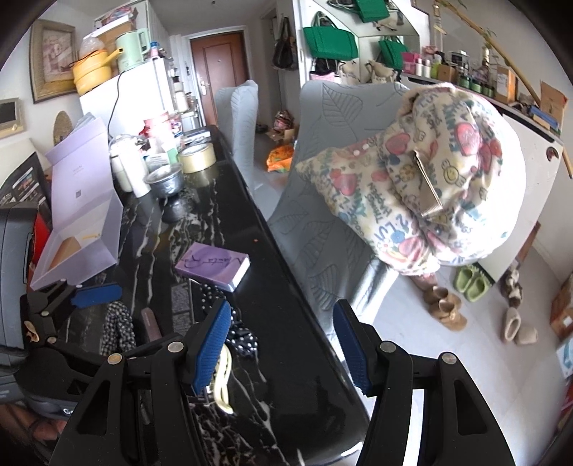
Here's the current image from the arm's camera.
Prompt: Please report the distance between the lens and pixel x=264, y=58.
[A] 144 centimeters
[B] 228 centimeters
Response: [B] 228 centimeters

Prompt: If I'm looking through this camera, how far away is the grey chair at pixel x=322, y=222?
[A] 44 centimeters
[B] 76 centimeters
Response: [A] 44 centimeters

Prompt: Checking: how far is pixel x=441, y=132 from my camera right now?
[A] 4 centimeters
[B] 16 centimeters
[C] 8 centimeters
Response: [B] 16 centimeters

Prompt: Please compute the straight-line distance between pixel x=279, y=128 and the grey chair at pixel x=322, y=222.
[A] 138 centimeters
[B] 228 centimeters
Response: [B] 228 centimeters

